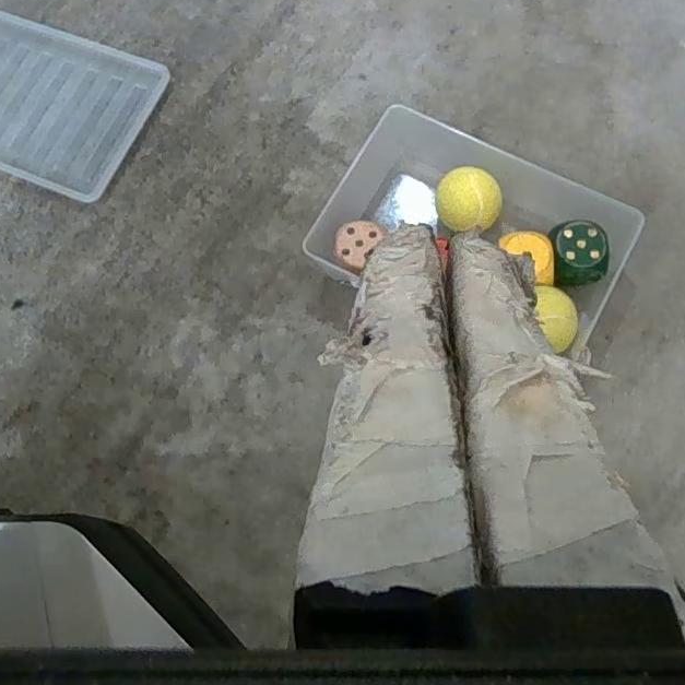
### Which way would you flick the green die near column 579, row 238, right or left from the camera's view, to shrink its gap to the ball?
Left.

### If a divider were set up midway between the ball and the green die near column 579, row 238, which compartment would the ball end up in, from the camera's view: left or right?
Left.

